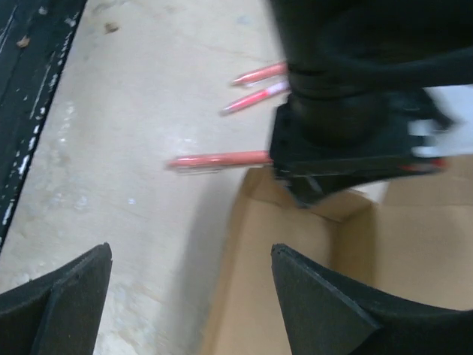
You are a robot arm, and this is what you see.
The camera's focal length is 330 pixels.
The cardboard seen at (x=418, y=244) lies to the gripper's right.
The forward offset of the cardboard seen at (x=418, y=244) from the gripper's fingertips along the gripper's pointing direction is 2.5 inches.
